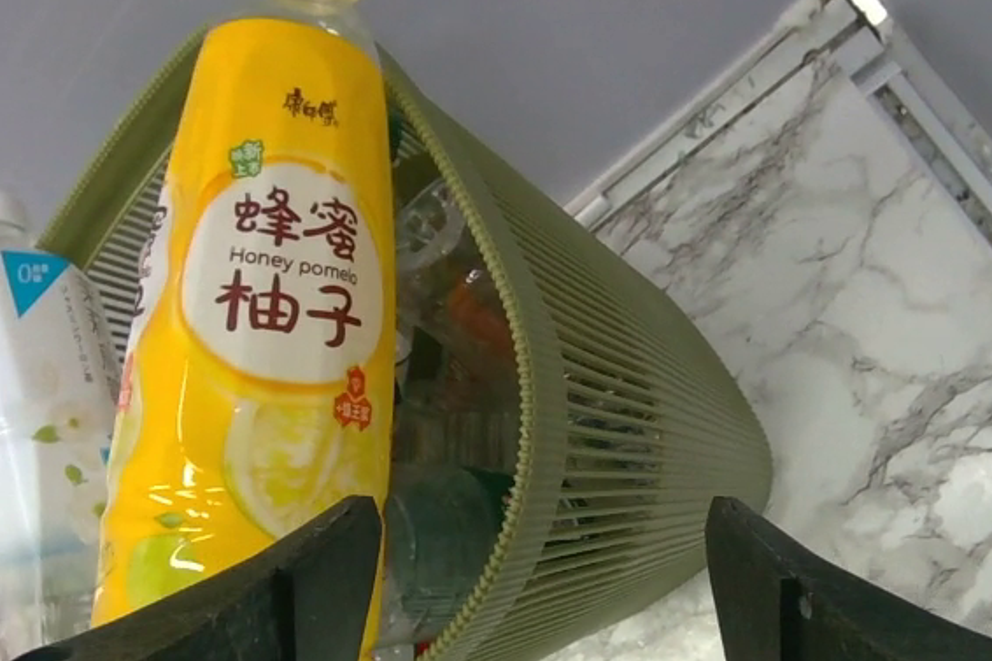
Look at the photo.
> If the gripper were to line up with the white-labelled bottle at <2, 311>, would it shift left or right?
It's left for the white-labelled bottle at <2, 311>.
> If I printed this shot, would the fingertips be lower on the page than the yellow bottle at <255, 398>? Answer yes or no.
Yes.
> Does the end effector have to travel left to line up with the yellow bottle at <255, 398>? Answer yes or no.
yes
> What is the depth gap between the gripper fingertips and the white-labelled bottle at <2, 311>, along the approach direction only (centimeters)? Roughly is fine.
Looks like 12 cm.
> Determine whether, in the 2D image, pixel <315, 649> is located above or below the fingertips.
In the 2D image, pixel <315, 649> is below the fingertips.
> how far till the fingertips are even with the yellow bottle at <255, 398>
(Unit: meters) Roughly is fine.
Estimated 0.03 m.
